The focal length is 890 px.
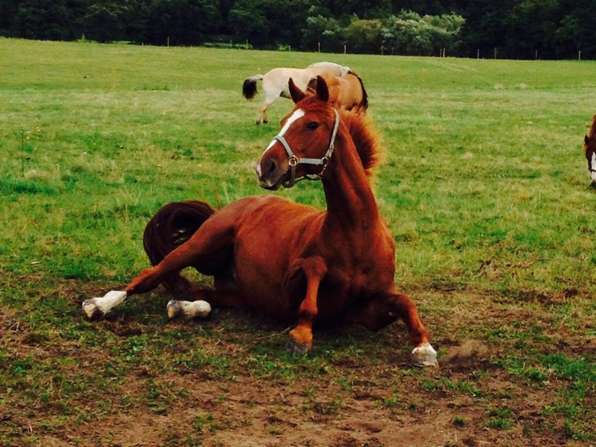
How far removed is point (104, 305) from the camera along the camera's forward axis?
21.0ft

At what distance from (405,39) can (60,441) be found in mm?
74398

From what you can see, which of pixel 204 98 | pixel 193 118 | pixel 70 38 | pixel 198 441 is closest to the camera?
pixel 198 441

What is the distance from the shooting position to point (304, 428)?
15.0 ft

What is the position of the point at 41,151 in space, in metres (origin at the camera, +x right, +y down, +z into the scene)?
(-4.26, -1.20, 14.74)

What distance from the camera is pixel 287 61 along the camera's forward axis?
52.5 m

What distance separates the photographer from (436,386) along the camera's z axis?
17.1 ft

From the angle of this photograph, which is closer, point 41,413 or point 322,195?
point 41,413

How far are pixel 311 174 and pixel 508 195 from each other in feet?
23.1

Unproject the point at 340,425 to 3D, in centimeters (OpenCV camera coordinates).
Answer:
(22, 106, 464)

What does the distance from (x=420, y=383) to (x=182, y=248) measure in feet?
7.32

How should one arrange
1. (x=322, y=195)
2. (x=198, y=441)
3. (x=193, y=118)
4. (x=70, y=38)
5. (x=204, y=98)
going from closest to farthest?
(x=198, y=441), (x=322, y=195), (x=193, y=118), (x=204, y=98), (x=70, y=38)

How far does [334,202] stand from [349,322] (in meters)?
0.98

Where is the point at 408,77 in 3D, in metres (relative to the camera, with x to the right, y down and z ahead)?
(5.35, -7.11, 43.20)

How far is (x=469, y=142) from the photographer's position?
57.8 feet

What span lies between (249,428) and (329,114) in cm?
213

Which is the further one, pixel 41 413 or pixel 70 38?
pixel 70 38

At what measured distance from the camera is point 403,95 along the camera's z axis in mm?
30183

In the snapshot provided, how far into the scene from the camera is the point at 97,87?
32.2 meters

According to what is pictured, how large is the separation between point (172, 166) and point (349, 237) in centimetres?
841

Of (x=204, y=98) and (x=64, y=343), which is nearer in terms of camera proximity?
(x=64, y=343)

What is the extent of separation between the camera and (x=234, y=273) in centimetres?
683

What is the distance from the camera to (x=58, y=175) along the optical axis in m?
12.5
